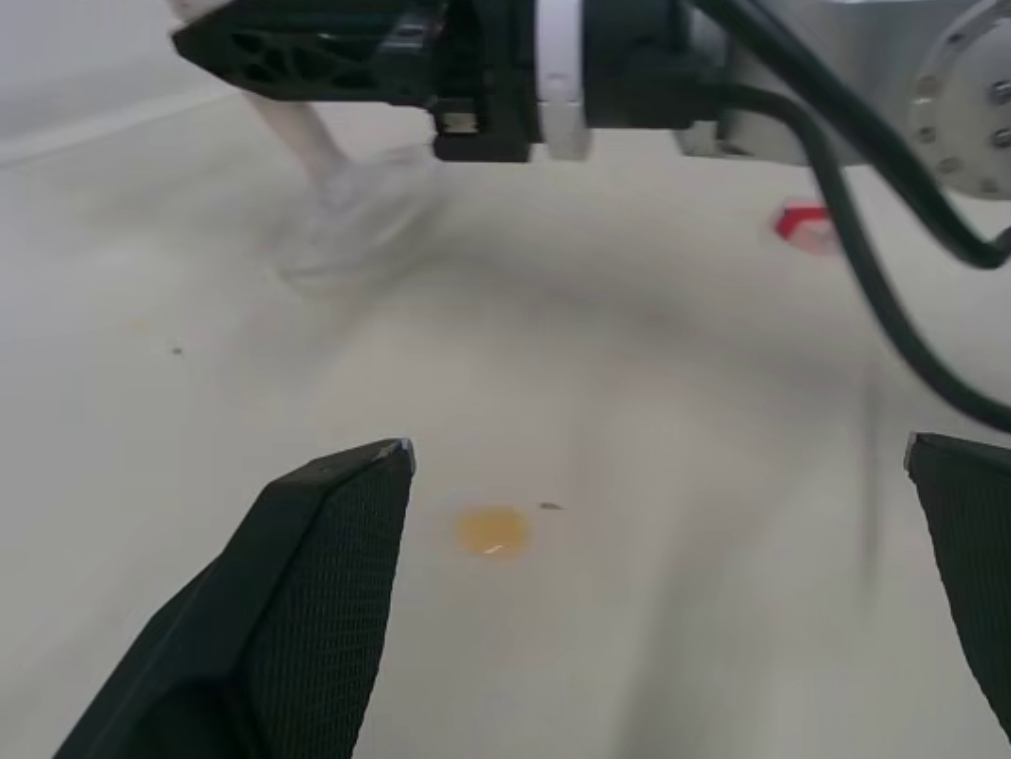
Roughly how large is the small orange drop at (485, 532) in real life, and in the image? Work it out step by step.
Physical size ≈ 1.8 cm
Edges: (459, 532), (529, 532)
Apparent size = 529 - 459 = 70 px
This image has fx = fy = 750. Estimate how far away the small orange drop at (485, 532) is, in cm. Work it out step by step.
Depth = focal length * physical size / apparent size = 750 * 1.8 / 70 = 19.3 cm
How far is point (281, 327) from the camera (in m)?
0.230
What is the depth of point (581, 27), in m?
0.164
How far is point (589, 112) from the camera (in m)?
0.177
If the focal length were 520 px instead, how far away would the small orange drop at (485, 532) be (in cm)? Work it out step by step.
Depth = focal length * physical size / apparent size = 520 * 1.8 / 70 = 13.4 cm
